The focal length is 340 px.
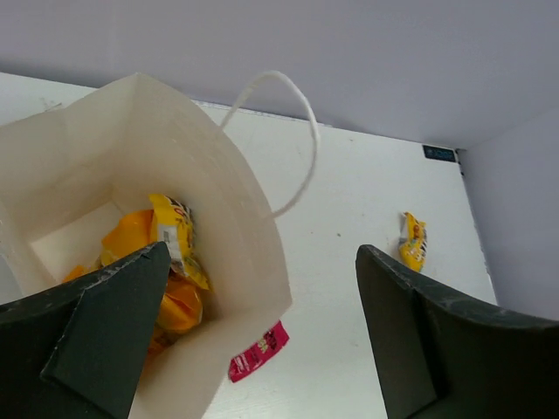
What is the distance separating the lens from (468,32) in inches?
18.38

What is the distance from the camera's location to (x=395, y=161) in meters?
0.73

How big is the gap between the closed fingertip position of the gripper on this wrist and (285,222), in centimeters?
41.8

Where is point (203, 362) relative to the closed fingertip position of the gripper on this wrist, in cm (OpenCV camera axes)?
(-4.8, 9.7, 11.0)

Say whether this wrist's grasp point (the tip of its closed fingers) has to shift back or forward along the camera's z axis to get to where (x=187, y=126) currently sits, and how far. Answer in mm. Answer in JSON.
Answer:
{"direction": "forward", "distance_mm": 118}

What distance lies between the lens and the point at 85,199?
384 millimetres

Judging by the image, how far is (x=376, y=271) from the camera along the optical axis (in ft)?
0.40

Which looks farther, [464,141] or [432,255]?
[464,141]

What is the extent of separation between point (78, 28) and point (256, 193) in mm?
333

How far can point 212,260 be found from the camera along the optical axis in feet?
1.12

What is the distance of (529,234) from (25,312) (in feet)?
2.92

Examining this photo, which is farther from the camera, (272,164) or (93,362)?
(272,164)

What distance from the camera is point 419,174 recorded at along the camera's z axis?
74.8 cm

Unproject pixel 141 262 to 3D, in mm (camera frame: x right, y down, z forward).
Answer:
(-47, 18, 122)

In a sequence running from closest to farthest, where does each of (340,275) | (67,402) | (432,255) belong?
(67,402), (340,275), (432,255)

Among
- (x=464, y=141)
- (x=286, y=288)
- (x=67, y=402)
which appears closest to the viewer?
(x=67, y=402)

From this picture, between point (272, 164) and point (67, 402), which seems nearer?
point (67, 402)

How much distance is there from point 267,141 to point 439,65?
0.30 metres

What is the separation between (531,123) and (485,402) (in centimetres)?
87.2

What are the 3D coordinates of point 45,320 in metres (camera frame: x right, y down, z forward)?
(-0.048, 0.023, 0.072)

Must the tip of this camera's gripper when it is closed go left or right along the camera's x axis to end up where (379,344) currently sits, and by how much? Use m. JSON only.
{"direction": "right", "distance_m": 0.042}

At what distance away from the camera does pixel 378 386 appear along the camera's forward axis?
1.814 ft

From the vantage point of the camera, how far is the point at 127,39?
1.405ft

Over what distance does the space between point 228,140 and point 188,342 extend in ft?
0.67

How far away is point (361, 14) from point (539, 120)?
0.54m

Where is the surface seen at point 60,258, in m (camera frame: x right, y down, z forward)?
(-0.256, 0.055, 0.410)

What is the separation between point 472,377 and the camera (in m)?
0.06
